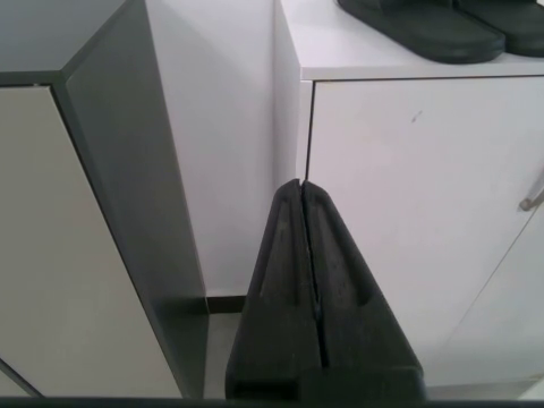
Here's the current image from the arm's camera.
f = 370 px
nearer the camera? pixel column 311, row 125 or pixel column 464, row 380
Tell me briefly. Pixel column 311, row 125 is nearer the lens.
nearer the camera? pixel column 485, row 334 or pixel column 451, row 30
Tell me briefly. Pixel column 451, row 30 is nearer the lens.
nearer the camera? pixel column 489, row 324 or pixel column 470, row 102
Tell me briefly. Pixel column 470, row 102 is nearer the lens.
